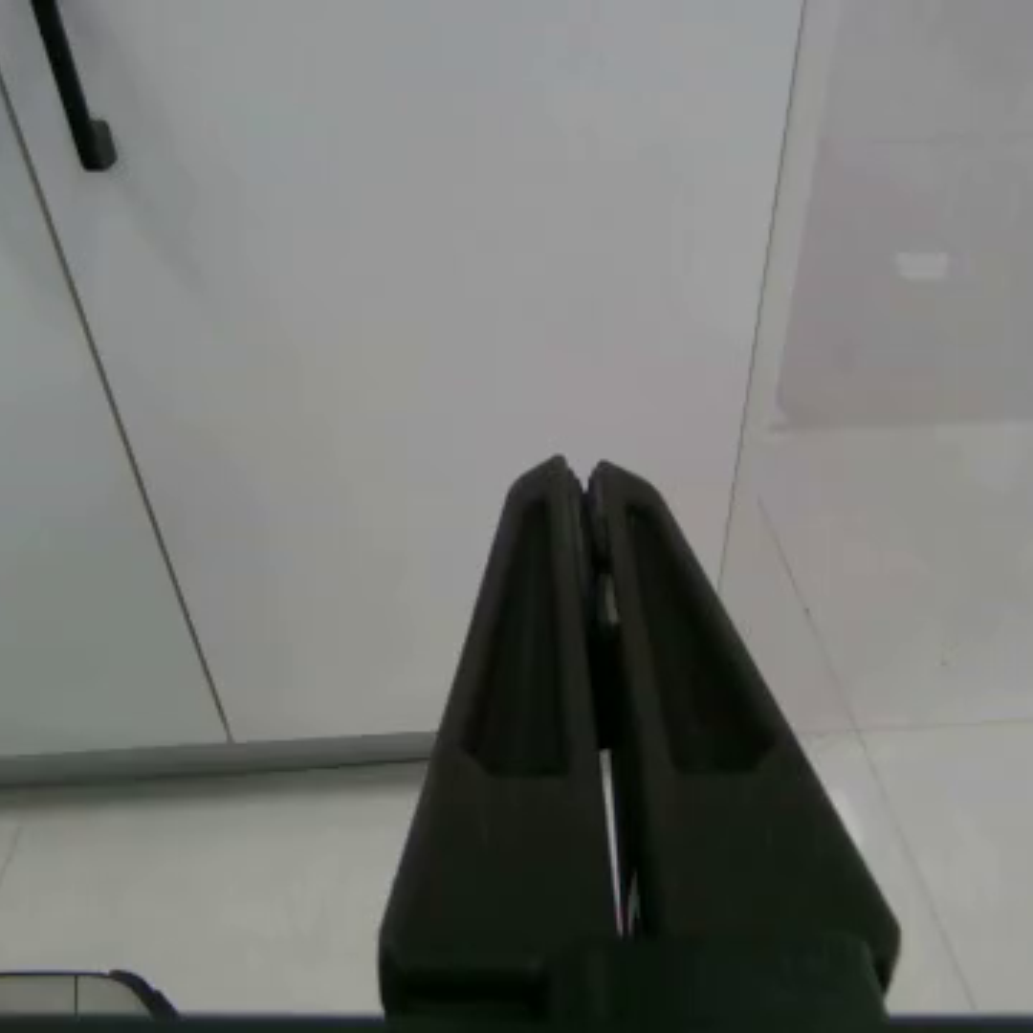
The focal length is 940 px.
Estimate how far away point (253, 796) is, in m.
0.842
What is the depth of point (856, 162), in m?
1.084
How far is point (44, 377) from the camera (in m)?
0.550
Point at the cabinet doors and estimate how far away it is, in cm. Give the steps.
Location: (434, 317)
Endpoints: (104, 370), (747, 370)
Apparent size = 747 - 104 = 643 px
True size: about 38.5 cm
Distance = focal length * true size / apparent size = 940 * 38.5 / 643 = 56.3 cm
